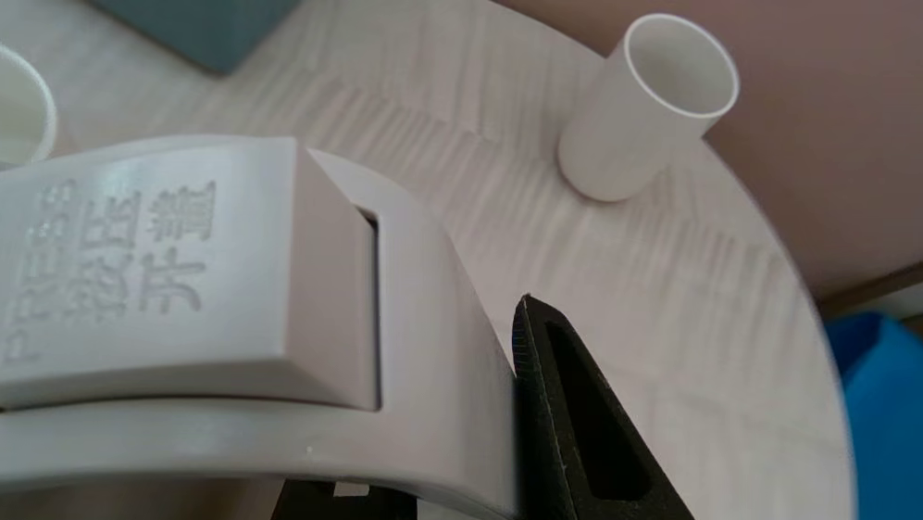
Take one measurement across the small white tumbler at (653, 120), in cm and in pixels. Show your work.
Actual size ≈ 6.9 cm
Edges: (596, 78), (687, 145)
Size in pixels = √((687 - 596)² + (145 - 78)²) = 113 px
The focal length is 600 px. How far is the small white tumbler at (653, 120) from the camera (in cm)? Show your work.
Depth = focal length · actual size / size in pixels = 600 · 6.9 / 113 = 36.6 cm
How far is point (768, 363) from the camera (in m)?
0.410
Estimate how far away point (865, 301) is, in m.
0.684
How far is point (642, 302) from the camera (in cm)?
40.4
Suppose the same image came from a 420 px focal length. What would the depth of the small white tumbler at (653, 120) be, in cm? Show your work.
Depth = focal length · actual size / size in pixels = 420 · 6.9 / 113 = 25.6 cm
